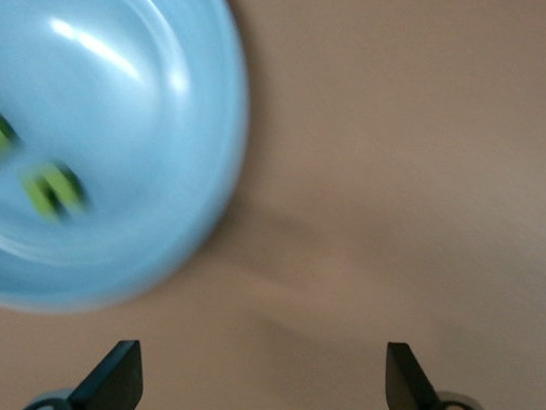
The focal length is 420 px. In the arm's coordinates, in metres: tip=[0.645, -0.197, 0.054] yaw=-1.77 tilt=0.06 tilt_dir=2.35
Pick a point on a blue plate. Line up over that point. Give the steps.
Blue plate: at (104, 47)
Going straight down, the gripper lands at: (274, 310)
Error right in the image ≈ -0.077 m
Error up in the image ≈ 0.135 m
Image right, in the arm's axes = (cos(yaw), sin(yaw)) = (cos(-1.77), sin(-1.77)) = (-0.198, -0.980)
Image up, in the arm's axes = (-sin(yaw), cos(yaw)) = (0.980, -0.198)
Move = error right · image right + error up · image up = -0.077 · (-0.198, -0.980) + 0.135 · (0.980, -0.198) = (0.148, 0.049) m
Target = tip + move = (0.645, -0.197) + (0.148, 0.049) = (0.793, -0.148) m
Length of the move = √(0.148² + 0.049²) = 0.156 m
Lined up already (within 0.02 m)? 0.156 ≥ 0.02, so no
